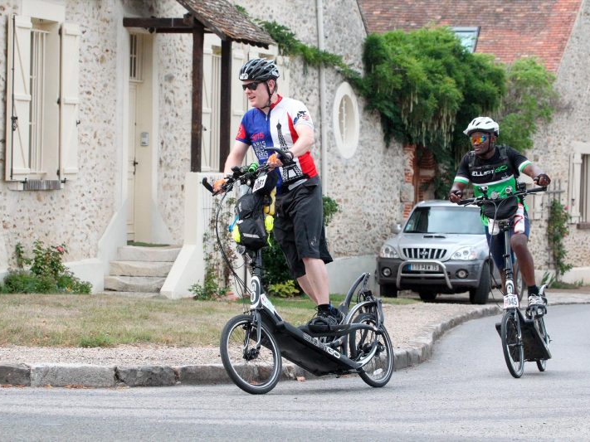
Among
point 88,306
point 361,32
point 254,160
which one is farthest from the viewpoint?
point 361,32

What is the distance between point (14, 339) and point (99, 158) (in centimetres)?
683

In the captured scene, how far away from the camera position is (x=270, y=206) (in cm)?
791

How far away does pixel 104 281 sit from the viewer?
1588cm

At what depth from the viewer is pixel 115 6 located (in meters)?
16.1

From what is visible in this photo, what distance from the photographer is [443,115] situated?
2416cm

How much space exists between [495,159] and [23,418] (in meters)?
4.88

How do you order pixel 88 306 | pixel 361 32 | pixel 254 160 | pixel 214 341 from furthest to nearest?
pixel 361 32, pixel 254 160, pixel 88 306, pixel 214 341

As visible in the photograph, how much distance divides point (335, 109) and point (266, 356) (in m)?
14.6

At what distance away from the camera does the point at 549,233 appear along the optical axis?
29393mm

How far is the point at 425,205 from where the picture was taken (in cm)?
2172

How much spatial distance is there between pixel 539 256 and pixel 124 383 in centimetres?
2186

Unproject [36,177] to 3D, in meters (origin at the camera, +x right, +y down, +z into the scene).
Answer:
(-3.17, -0.54, 14.78)

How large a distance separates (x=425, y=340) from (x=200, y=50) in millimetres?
5907

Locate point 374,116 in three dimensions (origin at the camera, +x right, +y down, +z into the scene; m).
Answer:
(1.57, -2.06, 23.78)

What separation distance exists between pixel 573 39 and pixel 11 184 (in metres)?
18.7

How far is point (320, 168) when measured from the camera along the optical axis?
21.6m

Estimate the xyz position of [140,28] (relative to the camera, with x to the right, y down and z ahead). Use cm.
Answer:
(-212, -265, 1658)

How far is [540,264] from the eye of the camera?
95.5ft

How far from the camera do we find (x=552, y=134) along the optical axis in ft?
95.4

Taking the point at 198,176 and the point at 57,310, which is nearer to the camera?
the point at 57,310

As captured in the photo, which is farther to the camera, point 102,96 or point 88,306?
point 102,96

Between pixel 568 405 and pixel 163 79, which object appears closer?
pixel 568 405
